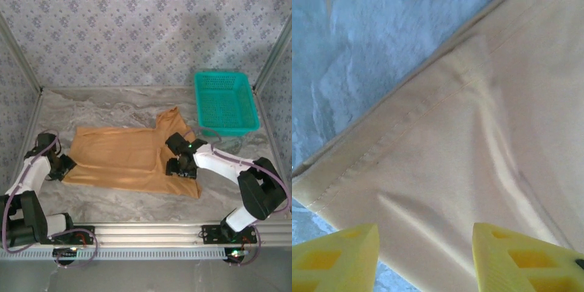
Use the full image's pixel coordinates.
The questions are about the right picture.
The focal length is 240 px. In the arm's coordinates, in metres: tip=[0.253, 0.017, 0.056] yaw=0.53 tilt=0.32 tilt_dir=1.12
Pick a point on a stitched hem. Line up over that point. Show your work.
Stitched hem: at (383, 140)
Going straight down, the gripper lands at: (405, 190)
Offset right in the picture ≈ -0.010 m
Offset up in the picture ≈ 0.030 m
Picture right, in the arm's axes = (cos(yaw), sin(yaw)) = (cos(0.53), sin(0.53)) = (0.863, 0.506)
Picture up, in the arm's axes = (-sin(yaw), cos(yaw)) = (-0.506, 0.863)
Move = offset right · picture right + offset up · picture up = -0.010 · (0.863, 0.506) + 0.030 · (-0.506, 0.863) = (-0.024, 0.021) m
New position = tip + move = (0.253, 0.017) + (-0.024, 0.021) = (0.229, 0.038) m
Distance to move = √((-0.024)² + 0.021²) = 0.032 m
Lined up already (within 0.02 m)? 0.032 ≥ 0.02, so no
